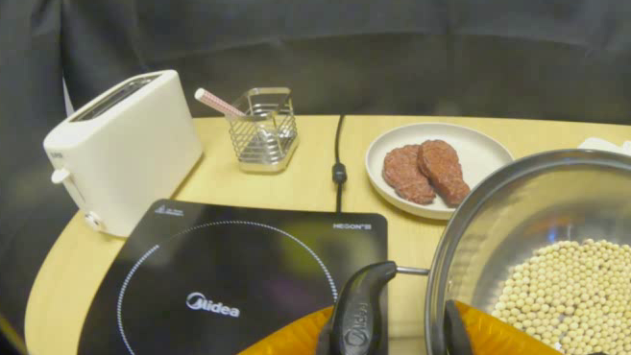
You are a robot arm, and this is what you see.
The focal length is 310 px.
### How much further away from here is the spot at column 198, row 287 than the spot at column 581, row 250? Round it.
about 3 in

### If you stretched a string from the pot at column 602, row 264 straight to the induction cooktop at column 218, row 285, how long would it be? Round it.
about 13 in

### Distance of the induction cooktop at column 218, row 285 from the lens? Round it.
about 10 in

### Based on this photo, what's the distance between the spot at column 198, row 287 and the spot at column 510, row 150? Round it.
about 21 in

### depth from camera for the pot at column 602, row 264
Round it.
about 6 in

### Along the optical axis, what's the offset from the spot at column 510, row 150 to the spot at column 251, row 19? Round it.
about 3 in

### Which is further off, the spot at column 149, row 204 or the spot at column 569, row 82?
the spot at column 569, row 82

### How far off is the spot at column 443, row 164 from whoever took this picture? Round it.
about 16 in

